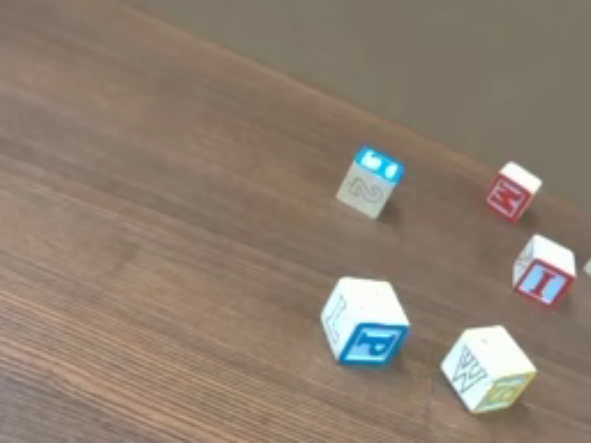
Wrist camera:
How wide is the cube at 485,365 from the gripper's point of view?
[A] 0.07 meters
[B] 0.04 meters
[B]
